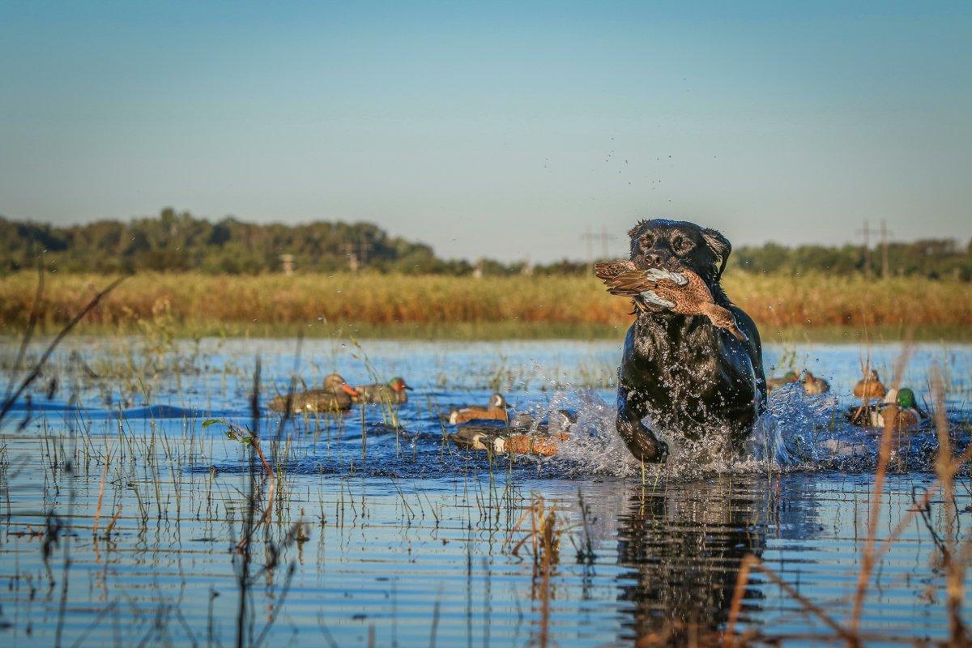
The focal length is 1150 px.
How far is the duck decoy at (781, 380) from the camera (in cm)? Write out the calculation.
Endpoints: (766, 385), (799, 375)
True size ≈ 36.6 cm
Apparent size = sqrt((799 - 766)^2 + (385 - 375)^2) = 34 px
Depth = focal length * true size / apparent size = 1150 * 36.6 / 34 = 1237.9 cm
